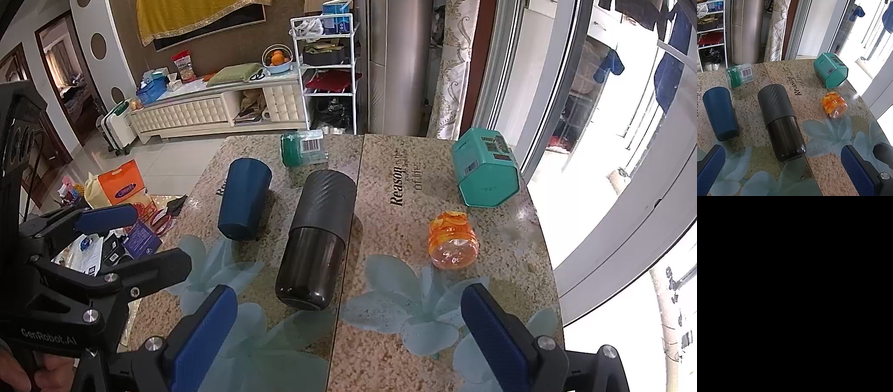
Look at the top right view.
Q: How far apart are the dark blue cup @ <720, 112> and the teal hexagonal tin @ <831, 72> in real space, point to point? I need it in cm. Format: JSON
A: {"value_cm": 34.7}
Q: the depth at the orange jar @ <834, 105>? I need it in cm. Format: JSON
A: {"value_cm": 37.1}
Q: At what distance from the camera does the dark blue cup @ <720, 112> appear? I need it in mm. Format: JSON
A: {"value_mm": 287}
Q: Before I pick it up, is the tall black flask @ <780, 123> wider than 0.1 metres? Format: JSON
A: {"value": false}
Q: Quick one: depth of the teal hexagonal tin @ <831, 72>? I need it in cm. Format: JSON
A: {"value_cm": 42.8}
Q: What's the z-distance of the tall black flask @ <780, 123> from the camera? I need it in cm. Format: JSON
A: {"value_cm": 29.1}
